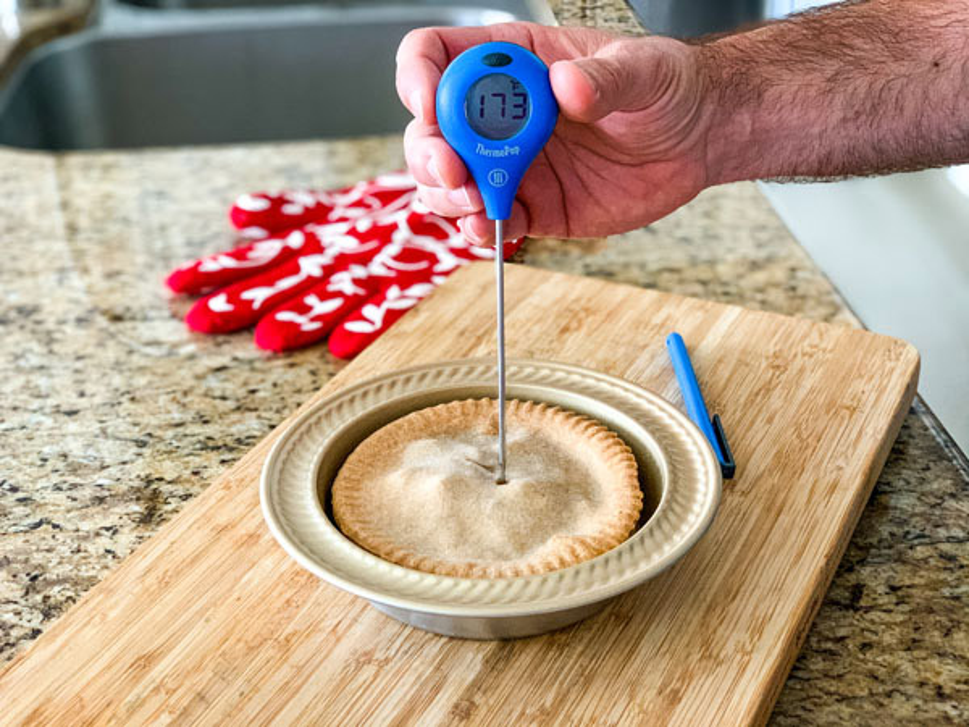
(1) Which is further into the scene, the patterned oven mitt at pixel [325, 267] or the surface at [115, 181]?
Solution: The surface at [115, 181].
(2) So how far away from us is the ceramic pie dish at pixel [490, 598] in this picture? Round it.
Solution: Approx. 58 centimetres.
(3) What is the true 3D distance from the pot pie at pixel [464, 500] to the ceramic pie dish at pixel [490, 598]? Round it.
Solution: Approx. 7 centimetres.
